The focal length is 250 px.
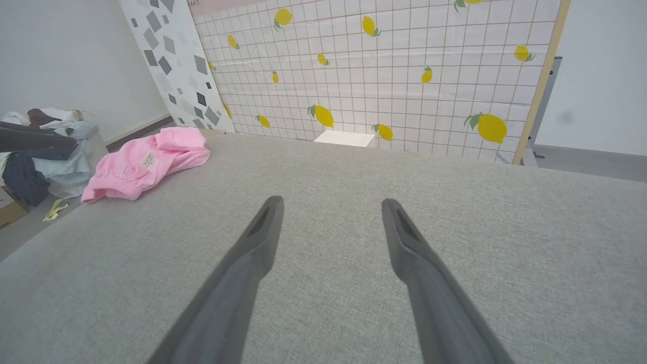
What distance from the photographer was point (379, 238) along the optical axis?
0.253 m

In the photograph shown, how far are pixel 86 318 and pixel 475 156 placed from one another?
3.106ft

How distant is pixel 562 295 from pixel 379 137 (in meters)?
0.807

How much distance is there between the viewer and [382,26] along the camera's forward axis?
2.398ft

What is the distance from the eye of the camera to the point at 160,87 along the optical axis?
1419mm

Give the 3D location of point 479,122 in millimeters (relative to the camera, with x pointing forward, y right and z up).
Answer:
(754, 476, 182)

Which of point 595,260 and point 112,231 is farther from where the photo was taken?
point 112,231

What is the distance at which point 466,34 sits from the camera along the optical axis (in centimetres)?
64.9

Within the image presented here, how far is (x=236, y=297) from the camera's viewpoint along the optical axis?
6.8 cm

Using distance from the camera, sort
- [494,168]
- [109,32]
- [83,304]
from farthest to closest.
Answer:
[109,32]
[494,168]
[83,304]

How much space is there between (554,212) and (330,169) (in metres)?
0.267

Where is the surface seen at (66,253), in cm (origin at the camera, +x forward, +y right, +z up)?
(32.1, -34.9, -9.8)

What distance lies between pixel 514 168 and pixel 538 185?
0.043 metres

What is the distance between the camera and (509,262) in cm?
21.3

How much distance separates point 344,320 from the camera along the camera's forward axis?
0.640ft

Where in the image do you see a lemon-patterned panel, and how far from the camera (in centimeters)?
(404, 76), 78.2 centimeters

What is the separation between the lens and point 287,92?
40.39 inches

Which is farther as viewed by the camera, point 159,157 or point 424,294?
point 159,157
